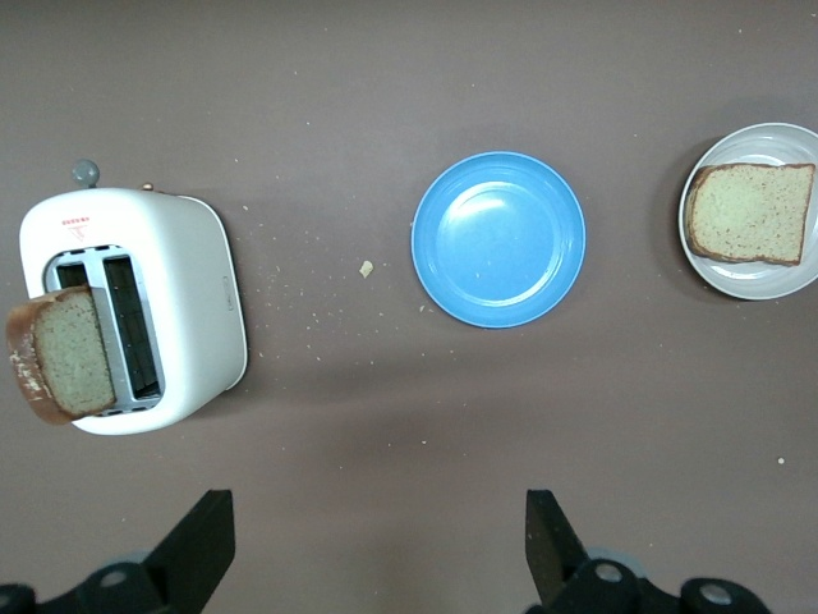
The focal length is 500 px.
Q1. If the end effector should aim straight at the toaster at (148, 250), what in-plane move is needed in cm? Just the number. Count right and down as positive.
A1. (-21.9, -9.3)

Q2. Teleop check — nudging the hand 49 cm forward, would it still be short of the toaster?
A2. Nope.

